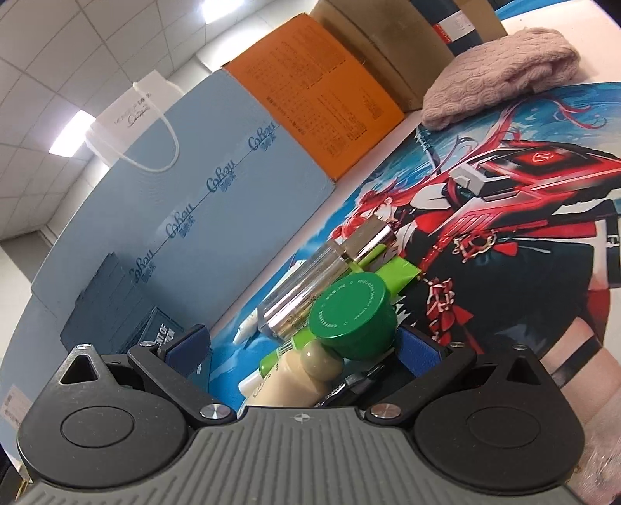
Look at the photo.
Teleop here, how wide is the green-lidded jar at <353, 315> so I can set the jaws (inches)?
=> Around 1.9 in
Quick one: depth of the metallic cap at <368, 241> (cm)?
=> Around 20.7 cm
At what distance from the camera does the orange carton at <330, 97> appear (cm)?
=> Around 44.7 cm
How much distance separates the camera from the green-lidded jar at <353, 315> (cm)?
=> Around 14.0 cm
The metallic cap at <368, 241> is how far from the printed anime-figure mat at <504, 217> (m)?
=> Around 0.100 m
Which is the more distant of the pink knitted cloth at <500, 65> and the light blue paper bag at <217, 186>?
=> The light blue paper bag
